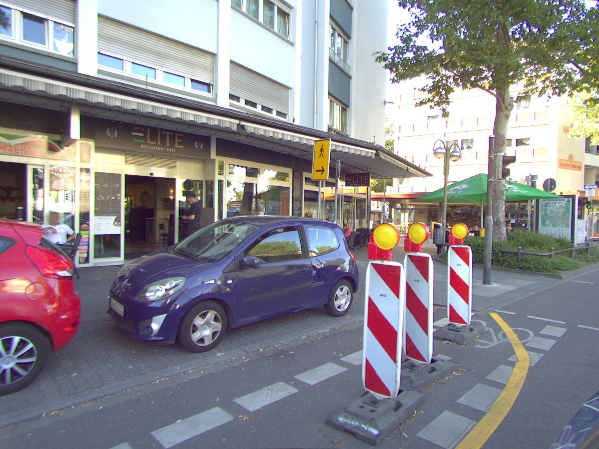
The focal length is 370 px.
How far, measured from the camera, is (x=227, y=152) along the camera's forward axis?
431 inches

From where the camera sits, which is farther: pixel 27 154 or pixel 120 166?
pixel 120 166

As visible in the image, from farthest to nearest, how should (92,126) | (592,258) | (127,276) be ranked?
(592,258), (92,126), (127,276)

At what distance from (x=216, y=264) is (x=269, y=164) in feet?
28.2

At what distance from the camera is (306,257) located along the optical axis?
5159 mm

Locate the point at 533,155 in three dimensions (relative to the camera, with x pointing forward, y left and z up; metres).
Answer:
(29.52, -18.53, 5.26)

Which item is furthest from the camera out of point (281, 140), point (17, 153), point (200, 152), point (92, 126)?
point (281, 140)

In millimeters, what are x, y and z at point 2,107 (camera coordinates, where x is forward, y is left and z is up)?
(7441, 6006, 2277)

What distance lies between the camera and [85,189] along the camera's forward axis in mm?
8456

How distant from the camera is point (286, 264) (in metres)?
4.93

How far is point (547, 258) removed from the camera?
1026 centimetres

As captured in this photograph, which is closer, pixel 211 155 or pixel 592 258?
pixel 211 155

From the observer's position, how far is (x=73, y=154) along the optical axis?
829 centimetres

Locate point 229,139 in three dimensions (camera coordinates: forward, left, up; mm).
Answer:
(11001, 2079, 2435)

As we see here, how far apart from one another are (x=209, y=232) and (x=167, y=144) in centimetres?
550

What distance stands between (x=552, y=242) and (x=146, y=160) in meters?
12.4

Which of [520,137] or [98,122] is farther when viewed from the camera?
[520,137]

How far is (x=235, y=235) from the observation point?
4.78 m

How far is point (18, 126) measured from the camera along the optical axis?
7.58 meters

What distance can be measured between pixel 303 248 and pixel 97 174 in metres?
6.72

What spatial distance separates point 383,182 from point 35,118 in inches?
2075

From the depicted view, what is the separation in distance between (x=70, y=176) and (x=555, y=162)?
107 feet

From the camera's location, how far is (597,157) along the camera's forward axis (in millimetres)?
31856
